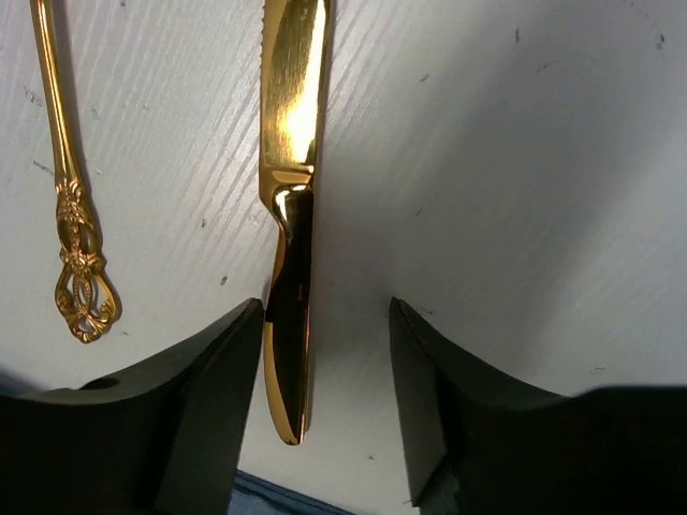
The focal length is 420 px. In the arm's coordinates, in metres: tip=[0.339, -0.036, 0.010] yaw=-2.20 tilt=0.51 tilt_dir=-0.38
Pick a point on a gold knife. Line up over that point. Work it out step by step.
Gold knife: pixel (296, 31)
Where the gripper would land: (326, 309)
Offset right in the picture: about -0.006 m
Offset up in the picture: about 0.087 m
Picture right, in the arm's axes = (cos(yaw), sin(yaw)) = (cos(-2.20), sin(-2.20)) = (-0.589, -0.808)
Picture up, in the arm's axes = (-sin(yaw), cos(yaw)) = (0.808, -0.589)
Move = offset right * picture right + offset up * picture up = -0.006 * (-0.589, -0.808) + 0.087 * (0.808, -0.589) = (0.074, -0.046) m
New position = tip + move = (0.339, -0.036) + (0.074, -0.046) = (0.413, -0.082) m
Length of the move = sqrt(0.074^2 + (-0.046)^2) = 0.087 m
Lined up before the move (within 0.02 m)? 0.087 >= 0.02, so no
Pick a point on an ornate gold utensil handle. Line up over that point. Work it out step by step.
Ornate gold utensil handle: pixel (82, 283)
Where the gripper would land: (326, 309)
Offset right in the picture: about -0.092 m
Offset up in the picture: about 0.005 m
Picture right, in the arm's axes = (cos(yaw), sin(yaw)) = (cos(-2.20), sin(-2.20)) = (-0.589, -0.808)
Picture up, in the arm's axes = (-sin(yaw), cos(yaw)) = (0.808, -0.589)
Move = offset right * picture right + offset up * picture up = -0.092 * (-0.589, -0.808) + 0.005 * (0.808, -0.589) = (0.058, 0.071) m
New position = tip + move = (0.339, -0.036) + (0.058, 0.071) = (0.397, 0.035) m
Length of the move = sqrt(0.058^2 + 0.071^2) = 0.092 m
Lined up before the move (within 0.02 m)? 0.092 >= 0.02, so no
